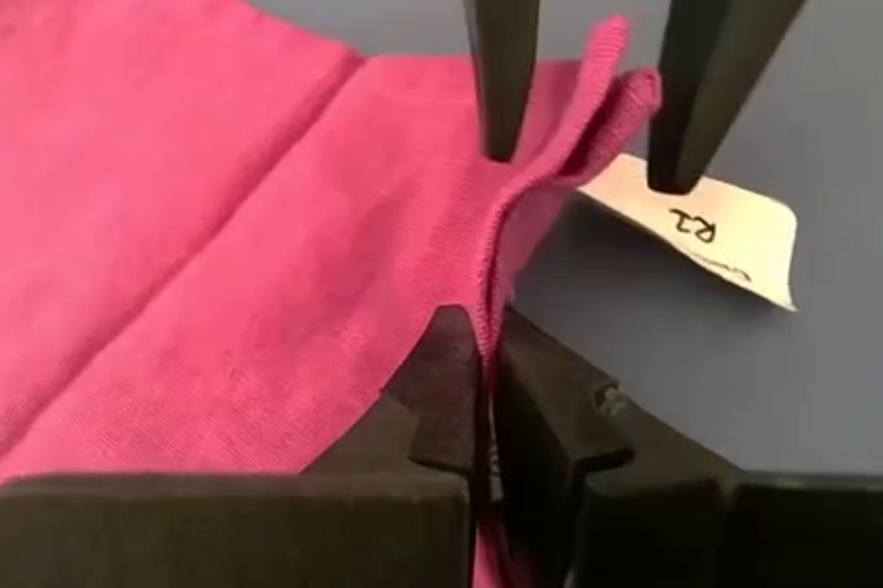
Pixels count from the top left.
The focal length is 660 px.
[request] In a per-half count of items, which half's total, right or left, does the tag at pixel [729, 226] not add to?
[reply] Left
[request] Which half of the photo, left or right, would you crop off to get rid of the part of the cloth at pixel [123, 237]?
[reply] Left
